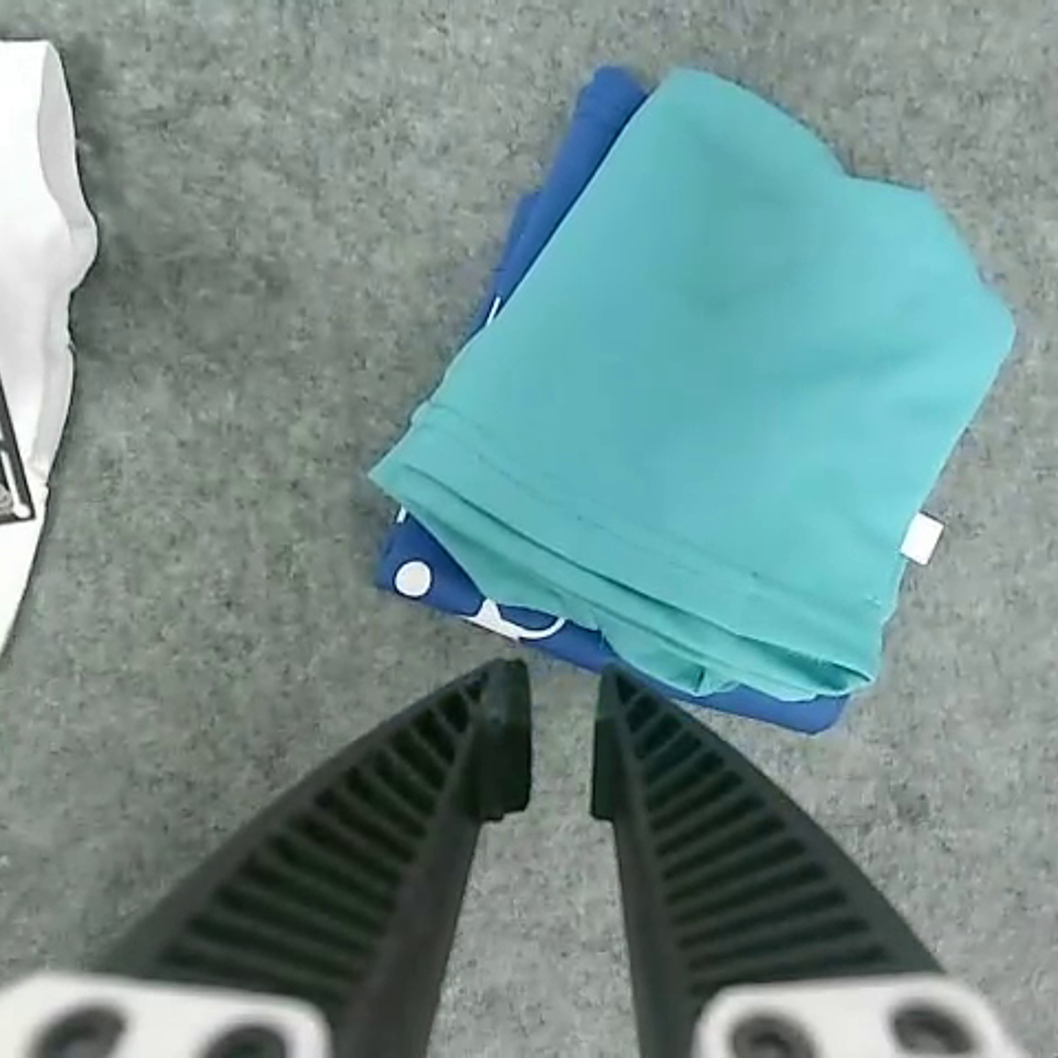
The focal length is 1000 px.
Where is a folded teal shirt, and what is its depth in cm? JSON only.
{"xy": [710, 441], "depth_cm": 28.1}
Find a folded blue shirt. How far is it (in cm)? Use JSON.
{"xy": [514, 598], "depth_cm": 27.4}
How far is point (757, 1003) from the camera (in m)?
0.076
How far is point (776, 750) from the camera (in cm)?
33.2
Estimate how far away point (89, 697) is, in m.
0.270
